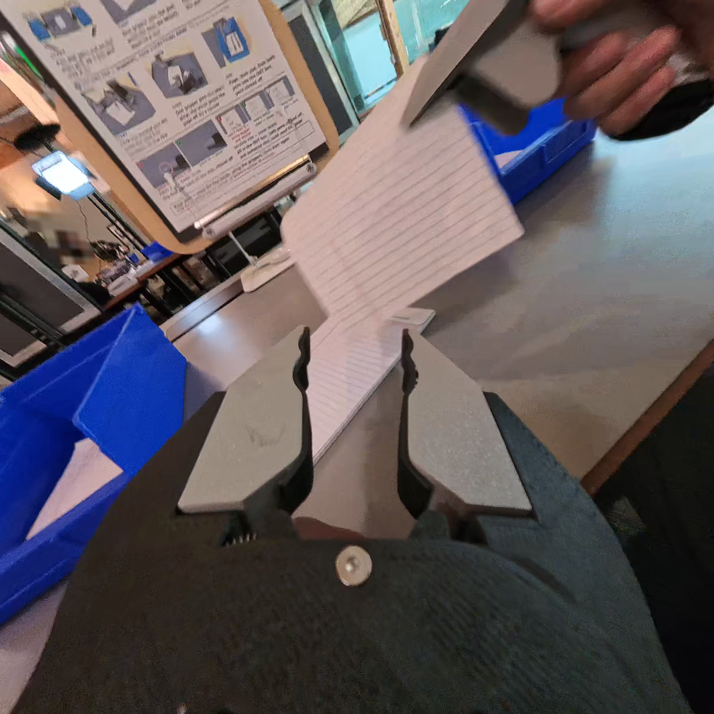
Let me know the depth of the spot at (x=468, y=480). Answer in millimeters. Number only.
68
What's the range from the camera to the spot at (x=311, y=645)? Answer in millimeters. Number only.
42
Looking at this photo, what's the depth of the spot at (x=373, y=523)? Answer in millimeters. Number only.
166
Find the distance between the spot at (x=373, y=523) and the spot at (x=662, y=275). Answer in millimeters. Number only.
242
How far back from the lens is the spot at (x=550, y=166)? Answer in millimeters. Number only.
340
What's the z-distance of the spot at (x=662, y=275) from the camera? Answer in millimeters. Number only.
196
